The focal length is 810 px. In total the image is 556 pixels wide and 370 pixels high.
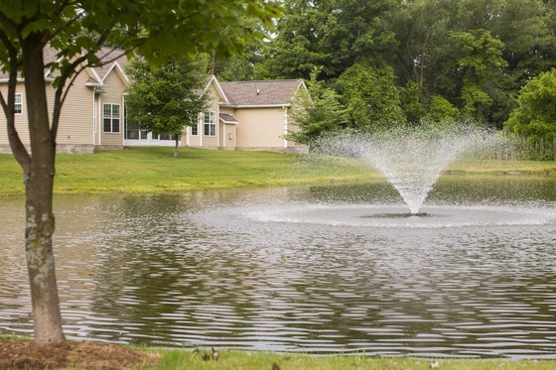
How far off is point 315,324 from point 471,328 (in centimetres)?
200

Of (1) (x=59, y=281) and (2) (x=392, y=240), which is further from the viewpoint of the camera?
(2) (x=392, y=240)

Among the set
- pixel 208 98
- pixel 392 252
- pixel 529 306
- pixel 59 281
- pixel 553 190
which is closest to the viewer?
pixel 529 306

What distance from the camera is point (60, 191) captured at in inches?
1408

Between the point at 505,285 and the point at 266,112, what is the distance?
186 feet

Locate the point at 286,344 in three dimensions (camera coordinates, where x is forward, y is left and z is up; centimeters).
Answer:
(952, -10, -189)

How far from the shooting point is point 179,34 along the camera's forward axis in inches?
309

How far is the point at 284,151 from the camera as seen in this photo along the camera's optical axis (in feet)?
227

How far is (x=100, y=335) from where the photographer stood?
1000 centimetres

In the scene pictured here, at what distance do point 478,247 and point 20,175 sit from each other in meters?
26.7

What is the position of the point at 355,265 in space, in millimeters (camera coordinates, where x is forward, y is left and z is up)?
(15693, -1516, -1565)

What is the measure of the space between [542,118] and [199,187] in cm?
3408

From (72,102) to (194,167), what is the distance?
8497 millimetres

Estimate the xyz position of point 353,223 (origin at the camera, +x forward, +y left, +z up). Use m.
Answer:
(23.63, -2.23, -1.13)

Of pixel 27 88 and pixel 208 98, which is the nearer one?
pixel 27 88

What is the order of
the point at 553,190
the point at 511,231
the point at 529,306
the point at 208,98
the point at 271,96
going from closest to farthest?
the point at 529,306 < the point at 511,231 < the point at 553,190 < the point at 208,98 < the point at 271,96

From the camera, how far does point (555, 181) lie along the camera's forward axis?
4644 centimetres

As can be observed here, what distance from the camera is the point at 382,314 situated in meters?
11.2

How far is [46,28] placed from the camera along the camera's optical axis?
7420 mm

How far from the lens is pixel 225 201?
32.2 m

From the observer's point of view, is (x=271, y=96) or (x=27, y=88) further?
(x=271, y=96)

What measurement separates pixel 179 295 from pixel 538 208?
19008mm

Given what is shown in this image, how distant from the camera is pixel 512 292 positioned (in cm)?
1286
